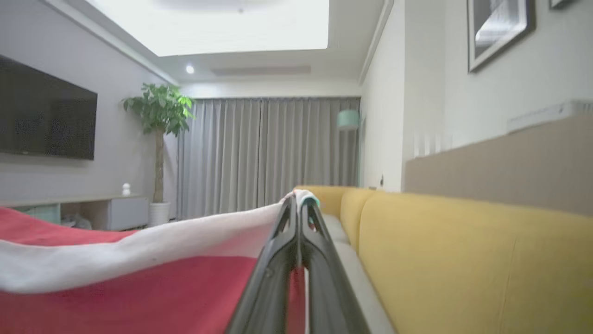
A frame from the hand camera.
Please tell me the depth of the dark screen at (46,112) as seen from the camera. About 1.88 m
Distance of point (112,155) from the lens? About 2.65 m
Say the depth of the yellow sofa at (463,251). About 0.41 m
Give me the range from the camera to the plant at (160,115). About 2.97 m
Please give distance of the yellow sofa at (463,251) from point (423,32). About 1.81 m
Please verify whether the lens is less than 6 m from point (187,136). Yes
